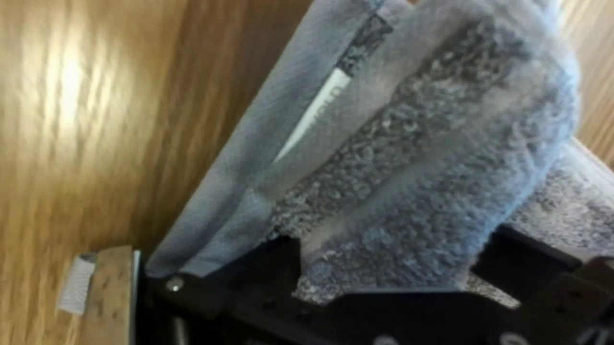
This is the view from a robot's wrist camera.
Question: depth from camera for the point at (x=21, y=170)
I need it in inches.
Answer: I'd say 4.1 inches.

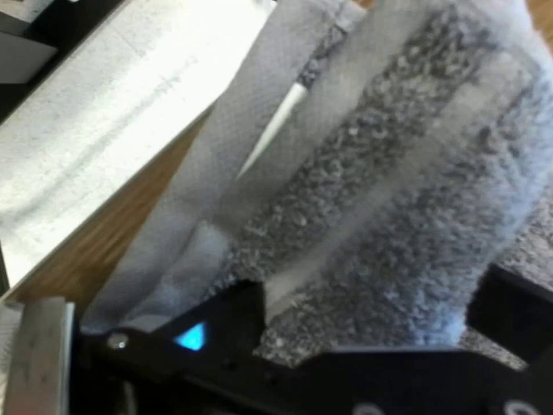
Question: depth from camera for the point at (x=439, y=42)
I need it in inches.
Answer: I'd say 4.4 inches.

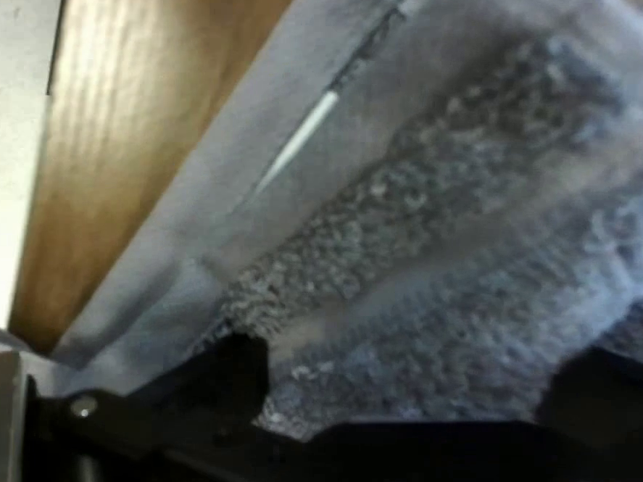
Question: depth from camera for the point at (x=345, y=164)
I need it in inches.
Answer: I'd say 4.5 inches.

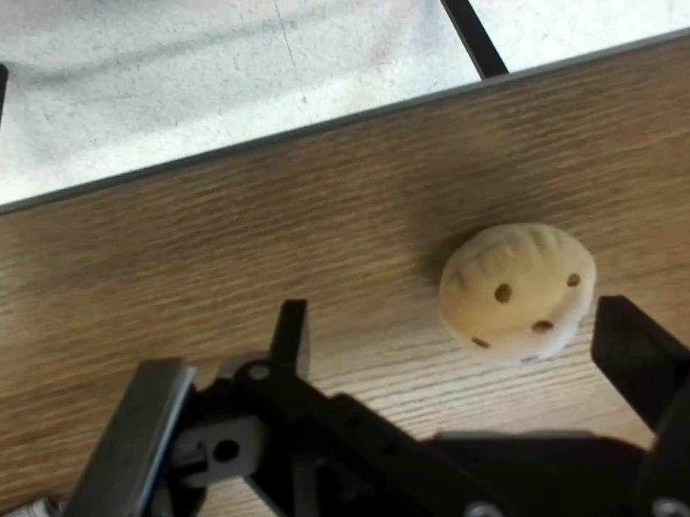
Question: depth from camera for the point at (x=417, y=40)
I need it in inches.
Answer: I'd say 34.9 inches.

